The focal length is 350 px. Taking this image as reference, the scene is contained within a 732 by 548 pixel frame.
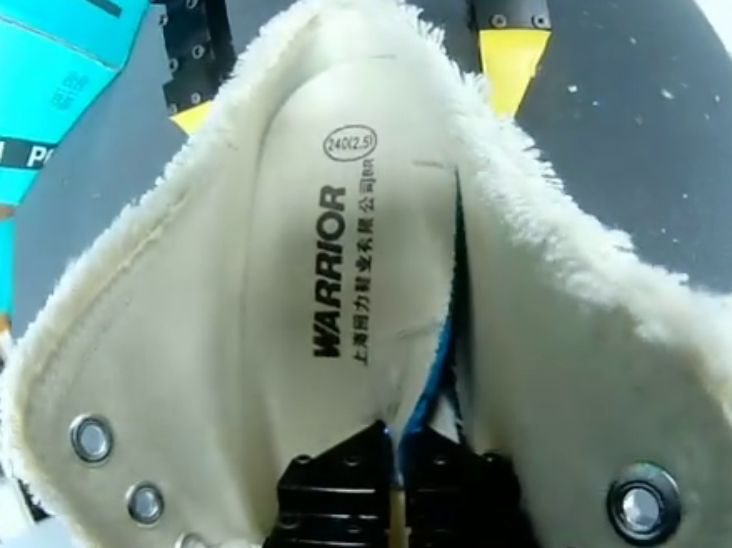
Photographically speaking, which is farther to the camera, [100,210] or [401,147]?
[100,210]

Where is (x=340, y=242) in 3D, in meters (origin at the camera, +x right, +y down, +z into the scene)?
(-0.007, -0.008, 0.094)

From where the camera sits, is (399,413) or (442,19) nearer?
(399,413)

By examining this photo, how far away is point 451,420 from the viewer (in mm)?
89

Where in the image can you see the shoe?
(619, 360)

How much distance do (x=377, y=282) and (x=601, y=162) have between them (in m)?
0.09

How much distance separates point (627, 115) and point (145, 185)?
0.23m

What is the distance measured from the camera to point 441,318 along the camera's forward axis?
88 millimetres

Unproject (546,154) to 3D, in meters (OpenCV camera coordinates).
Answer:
(0.060, -0.042, 0.103)

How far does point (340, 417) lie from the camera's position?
93 millimetres

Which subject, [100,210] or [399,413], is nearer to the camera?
[399,413]

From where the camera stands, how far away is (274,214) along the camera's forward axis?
0.10 meters

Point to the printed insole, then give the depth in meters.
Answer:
(337, 293), 0.094 meters

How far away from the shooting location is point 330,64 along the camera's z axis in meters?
0.10

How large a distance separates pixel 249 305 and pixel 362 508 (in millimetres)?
60

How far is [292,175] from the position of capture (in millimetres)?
97

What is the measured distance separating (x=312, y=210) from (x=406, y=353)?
4.6cm

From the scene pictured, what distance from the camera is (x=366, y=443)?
85 mm

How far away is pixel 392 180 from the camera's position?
3.61 inches
